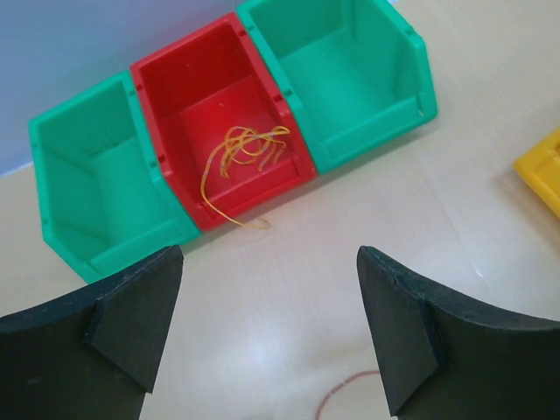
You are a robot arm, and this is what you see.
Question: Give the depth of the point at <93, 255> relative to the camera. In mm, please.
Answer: Roughly 331 millimetres.

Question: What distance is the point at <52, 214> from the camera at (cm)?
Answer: I'd say 31.2 centimetres.

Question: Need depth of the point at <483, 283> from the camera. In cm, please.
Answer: About 27.7 centimetres from the camera.

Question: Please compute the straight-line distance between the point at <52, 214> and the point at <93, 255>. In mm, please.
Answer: 52 millimetres

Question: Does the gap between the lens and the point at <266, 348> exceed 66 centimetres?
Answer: No.

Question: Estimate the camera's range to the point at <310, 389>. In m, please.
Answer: Somewhere near 0.280 metres.

